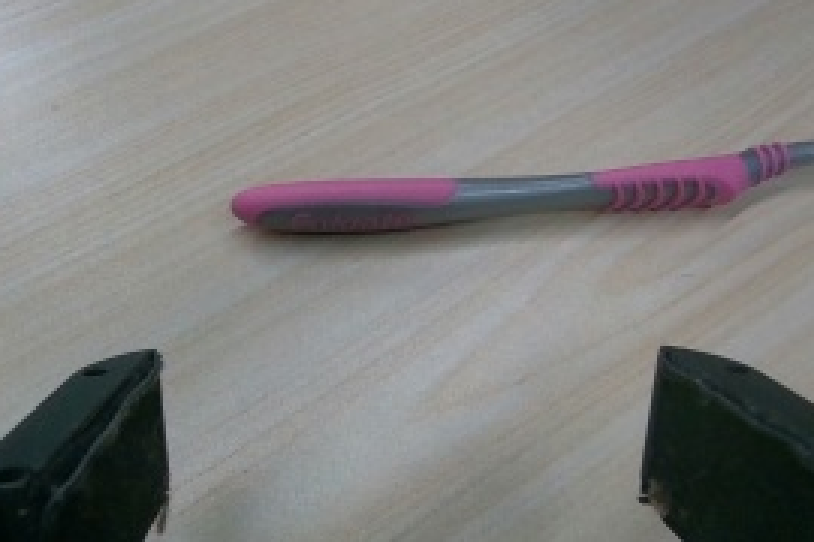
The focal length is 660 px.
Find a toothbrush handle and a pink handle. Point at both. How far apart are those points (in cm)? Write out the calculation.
Toothbrush handle: at (345, 206), depth ≈ 14.3 cm
Pink handle: at (691, 182), depth ≈ 15.0 cm
Gap across the image ≈ 8.0 cm
Depth gap = 15.0 − 14.3 = 0.7 cm
Distance = √(gap across the image² + depth gap²) = √(8.0² + 0.7²) = 8.0 cm
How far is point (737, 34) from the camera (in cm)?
18.8
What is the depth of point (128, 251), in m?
0.146
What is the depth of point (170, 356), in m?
0.135
